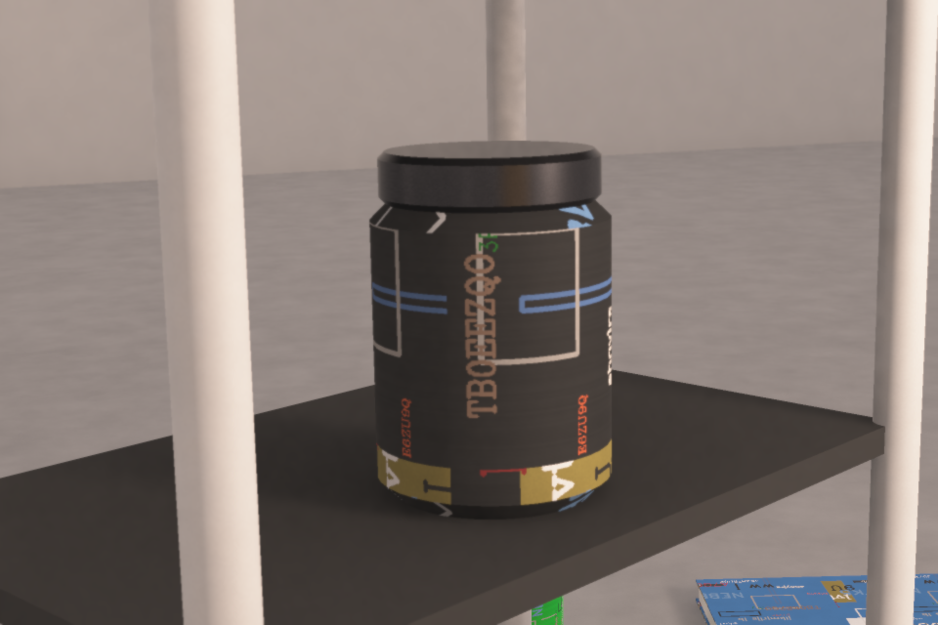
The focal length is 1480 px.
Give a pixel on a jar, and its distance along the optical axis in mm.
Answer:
(491, 327), 402 mm

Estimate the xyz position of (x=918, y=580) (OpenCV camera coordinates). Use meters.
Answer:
(0.250, 0.149, 0.820)

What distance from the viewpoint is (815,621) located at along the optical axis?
0.767 metres

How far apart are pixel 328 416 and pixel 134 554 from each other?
14.6 centimetres

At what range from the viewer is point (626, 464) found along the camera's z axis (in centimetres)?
46.9

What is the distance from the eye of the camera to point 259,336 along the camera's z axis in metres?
1.572

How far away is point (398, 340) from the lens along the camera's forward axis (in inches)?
16.33

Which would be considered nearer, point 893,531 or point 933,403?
point 893,531

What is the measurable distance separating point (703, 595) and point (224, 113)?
58.5 cm

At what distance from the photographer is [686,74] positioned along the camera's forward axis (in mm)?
3719

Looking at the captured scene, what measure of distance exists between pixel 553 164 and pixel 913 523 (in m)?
0.207

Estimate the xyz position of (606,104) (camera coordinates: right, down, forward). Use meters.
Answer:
(0.340, -0.516, 3.651)

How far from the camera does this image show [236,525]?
0.295m

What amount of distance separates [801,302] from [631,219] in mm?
778

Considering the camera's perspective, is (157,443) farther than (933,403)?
No

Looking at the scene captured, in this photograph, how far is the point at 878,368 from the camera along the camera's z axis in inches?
19.93

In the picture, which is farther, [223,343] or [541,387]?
[541,387]

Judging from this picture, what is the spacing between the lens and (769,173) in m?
3.168
